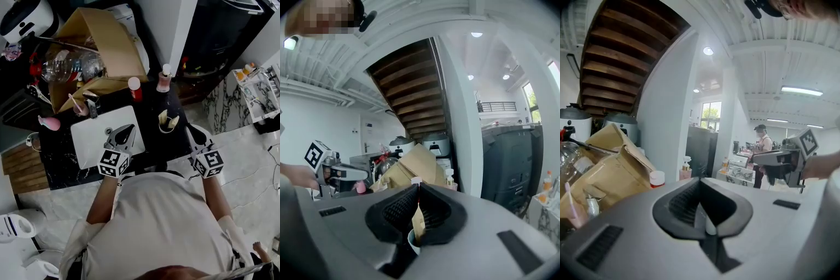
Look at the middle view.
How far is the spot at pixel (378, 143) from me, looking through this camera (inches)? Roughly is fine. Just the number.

112

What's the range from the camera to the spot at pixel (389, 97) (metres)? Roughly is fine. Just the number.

1.67

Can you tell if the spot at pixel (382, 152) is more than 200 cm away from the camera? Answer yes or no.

no

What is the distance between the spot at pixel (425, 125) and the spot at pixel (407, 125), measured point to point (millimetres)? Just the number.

552

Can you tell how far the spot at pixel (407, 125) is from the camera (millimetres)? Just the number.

2477

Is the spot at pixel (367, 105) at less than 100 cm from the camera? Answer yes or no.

no

